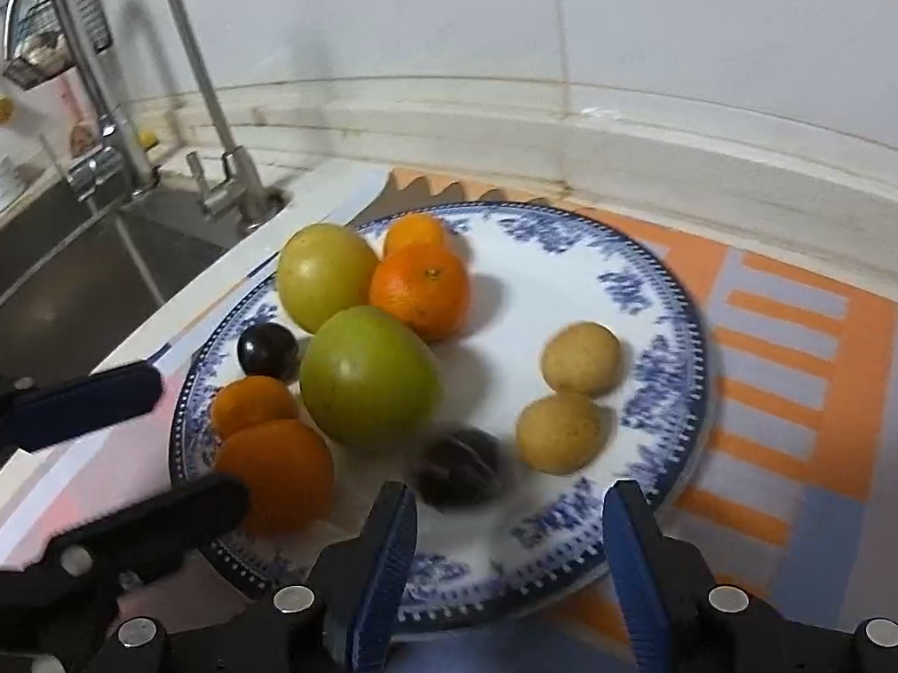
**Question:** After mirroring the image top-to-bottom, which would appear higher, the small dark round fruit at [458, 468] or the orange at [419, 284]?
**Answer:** the small dark round fruit

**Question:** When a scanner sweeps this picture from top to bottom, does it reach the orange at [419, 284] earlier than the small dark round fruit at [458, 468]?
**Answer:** yes

